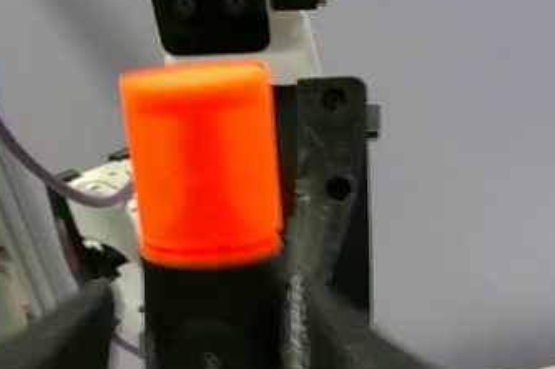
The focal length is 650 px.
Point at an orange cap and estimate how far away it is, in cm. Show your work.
Location: (201, 127)
Edge pixels: (194, 65), (212, 267)
Span in the image = sqrt((212 - 194)^2 + (267 - 65)^2) = 203 px
True span ≈ 3.7 cm
Distance from the camera = focal length * true span / span in the image = 650 * 3.7 / 203 = 11.8 cm
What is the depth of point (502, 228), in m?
0.729
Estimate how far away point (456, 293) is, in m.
0.756
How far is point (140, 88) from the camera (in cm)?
11.4
